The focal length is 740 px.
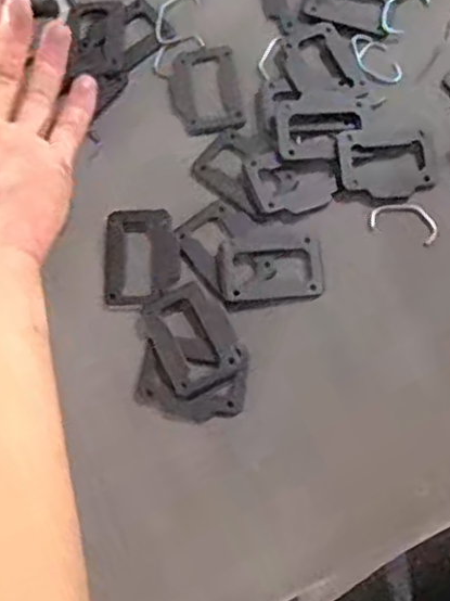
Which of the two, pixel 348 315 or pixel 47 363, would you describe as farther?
pixel 348 315

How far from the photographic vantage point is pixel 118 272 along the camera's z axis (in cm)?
37.8

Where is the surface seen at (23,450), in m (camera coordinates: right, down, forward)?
(-0.073, 0.054, 0.274)

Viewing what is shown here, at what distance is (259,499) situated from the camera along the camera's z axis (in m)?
0.35

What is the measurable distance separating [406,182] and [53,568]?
24.8cm

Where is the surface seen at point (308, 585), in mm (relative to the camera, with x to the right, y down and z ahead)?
(38, 130, 340)

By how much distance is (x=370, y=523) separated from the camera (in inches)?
13.56

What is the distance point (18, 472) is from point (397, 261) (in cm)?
20.8

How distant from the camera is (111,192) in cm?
38.7

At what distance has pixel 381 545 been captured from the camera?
34.2cm

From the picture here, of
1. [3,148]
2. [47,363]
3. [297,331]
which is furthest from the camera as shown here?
[297,331]

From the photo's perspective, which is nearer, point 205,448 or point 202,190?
point 205,448

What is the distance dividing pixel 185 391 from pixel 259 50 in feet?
0.65

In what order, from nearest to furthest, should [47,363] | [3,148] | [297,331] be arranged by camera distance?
[47,363] < [3,148] < [297,331]

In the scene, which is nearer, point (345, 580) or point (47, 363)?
point (47, 363)

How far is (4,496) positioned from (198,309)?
0.14 meters

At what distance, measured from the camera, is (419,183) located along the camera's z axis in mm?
381

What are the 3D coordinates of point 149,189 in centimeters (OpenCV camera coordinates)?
(-4.0, -5.9, 38.9)

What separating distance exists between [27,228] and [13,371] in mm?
60

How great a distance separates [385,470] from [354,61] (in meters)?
0.22

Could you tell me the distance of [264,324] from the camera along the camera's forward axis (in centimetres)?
36.5

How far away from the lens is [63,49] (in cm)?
37.0

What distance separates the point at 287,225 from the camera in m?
0.38
